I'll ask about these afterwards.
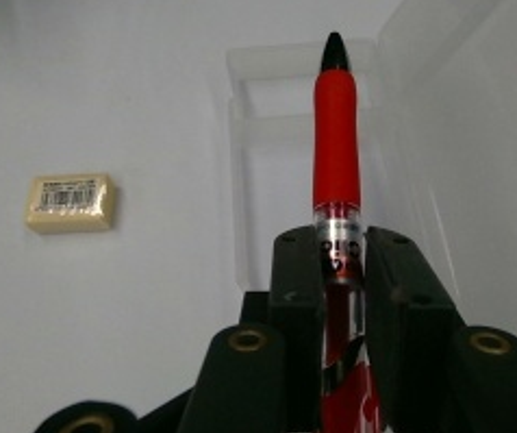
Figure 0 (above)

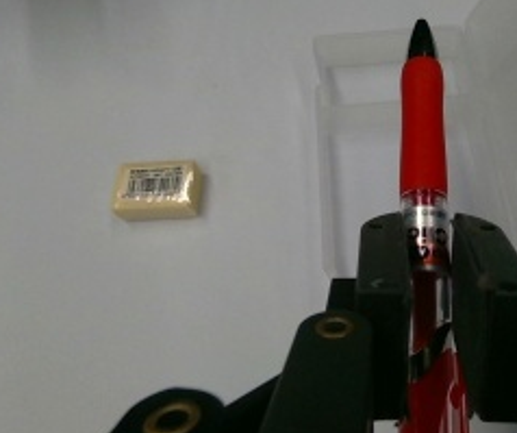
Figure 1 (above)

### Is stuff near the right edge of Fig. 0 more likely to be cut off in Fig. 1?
yes

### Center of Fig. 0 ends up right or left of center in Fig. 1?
right

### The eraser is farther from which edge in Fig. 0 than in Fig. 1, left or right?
right

